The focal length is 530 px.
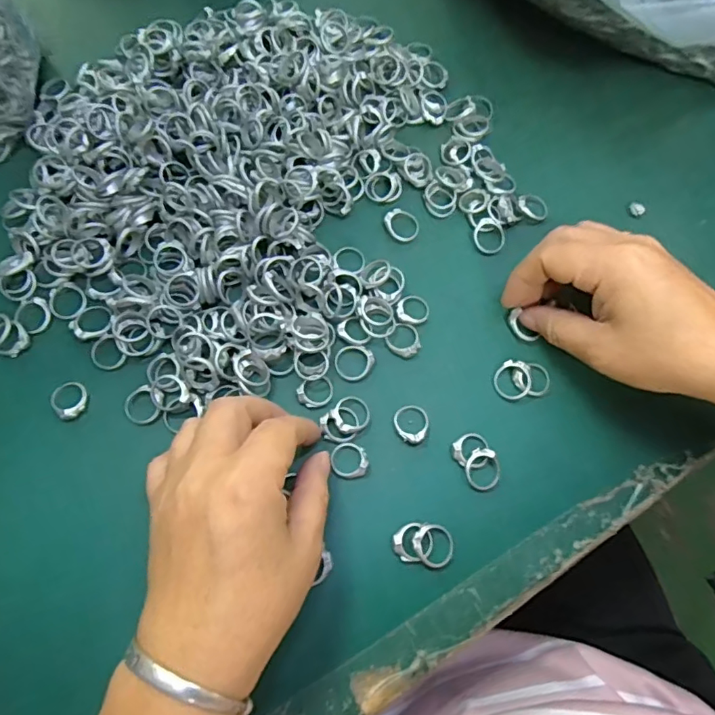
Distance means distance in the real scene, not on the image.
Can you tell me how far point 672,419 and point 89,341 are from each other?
339mm

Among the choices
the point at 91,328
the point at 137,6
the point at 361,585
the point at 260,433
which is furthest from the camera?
the point at 137,6

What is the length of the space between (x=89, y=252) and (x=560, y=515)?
0.31 metres

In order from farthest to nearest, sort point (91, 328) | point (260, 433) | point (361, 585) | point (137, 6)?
point (137, 6) → point (91, 328) → point (361, 585) → point (260, 433)

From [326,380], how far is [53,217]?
189 mm

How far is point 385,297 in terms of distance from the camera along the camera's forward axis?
318 millimetres

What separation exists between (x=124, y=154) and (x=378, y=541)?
0.28 m

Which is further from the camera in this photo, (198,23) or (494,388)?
(198,23)

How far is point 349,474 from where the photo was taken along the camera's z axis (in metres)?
0.28

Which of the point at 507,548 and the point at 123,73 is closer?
the point at 507,548

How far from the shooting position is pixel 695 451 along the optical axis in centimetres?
29.9

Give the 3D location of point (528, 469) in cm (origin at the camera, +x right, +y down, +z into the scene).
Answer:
(9.4, 6.2, 29.2)

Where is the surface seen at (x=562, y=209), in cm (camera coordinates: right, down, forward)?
(14.0, -10.1, 36.2)

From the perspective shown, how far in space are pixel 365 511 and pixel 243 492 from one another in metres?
0.09

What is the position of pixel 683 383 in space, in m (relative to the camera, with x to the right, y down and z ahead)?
(0.155, 0.012, 0.251)

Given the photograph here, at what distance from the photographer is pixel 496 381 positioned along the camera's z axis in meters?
0.31

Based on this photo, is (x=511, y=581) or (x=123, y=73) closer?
(x=511, y=581)

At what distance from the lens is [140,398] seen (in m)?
0.29

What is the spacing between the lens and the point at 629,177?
0.37 metres

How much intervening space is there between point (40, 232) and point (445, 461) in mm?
268

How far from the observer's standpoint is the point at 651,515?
0.99 metres

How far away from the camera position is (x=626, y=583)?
37.9 centimetres

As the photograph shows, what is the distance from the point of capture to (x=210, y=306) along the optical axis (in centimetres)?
31.1
